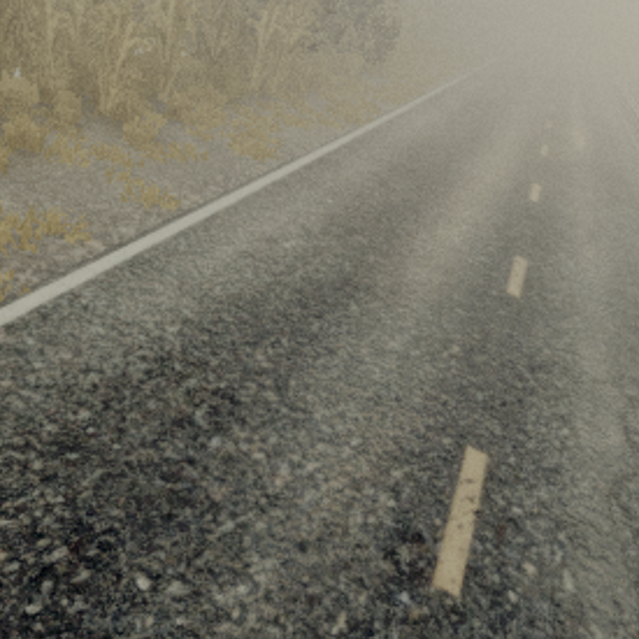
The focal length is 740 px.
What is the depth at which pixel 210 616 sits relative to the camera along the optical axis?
3.50m

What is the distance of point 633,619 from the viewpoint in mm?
4665

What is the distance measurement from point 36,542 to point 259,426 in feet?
6.27

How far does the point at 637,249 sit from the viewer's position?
1459 centimetres

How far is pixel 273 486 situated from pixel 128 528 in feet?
3.42

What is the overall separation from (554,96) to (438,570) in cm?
3473

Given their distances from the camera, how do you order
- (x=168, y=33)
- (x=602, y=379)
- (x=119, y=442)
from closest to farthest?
1. (x=119, y=442)
2. (x=602, y=379)
3. (x=168, y=33)

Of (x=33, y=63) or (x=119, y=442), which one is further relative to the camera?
(x=33, y=63)

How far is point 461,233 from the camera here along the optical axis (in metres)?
11.3

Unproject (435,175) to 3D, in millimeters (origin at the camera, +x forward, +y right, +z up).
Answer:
(14104, 2030, 2426)

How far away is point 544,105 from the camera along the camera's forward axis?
31.0 m

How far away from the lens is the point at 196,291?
6.81 metres

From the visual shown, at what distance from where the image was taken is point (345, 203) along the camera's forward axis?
1078cm

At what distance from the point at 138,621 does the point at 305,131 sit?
12.5 meters

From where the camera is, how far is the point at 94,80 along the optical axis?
1206 cm

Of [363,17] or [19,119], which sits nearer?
[19,119]

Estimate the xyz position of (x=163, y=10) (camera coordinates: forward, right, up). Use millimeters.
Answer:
(13402, -2649, 4994)

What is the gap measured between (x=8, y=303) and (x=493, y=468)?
13.0ft

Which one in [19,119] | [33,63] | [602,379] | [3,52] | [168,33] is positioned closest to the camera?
[602,379]

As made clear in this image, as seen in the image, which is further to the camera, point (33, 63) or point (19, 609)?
point (33, 63)

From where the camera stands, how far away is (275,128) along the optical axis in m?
14.0

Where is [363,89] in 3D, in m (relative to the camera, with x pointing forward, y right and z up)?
(20.98, 1.08, 5.79)

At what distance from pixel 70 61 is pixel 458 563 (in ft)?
33.5
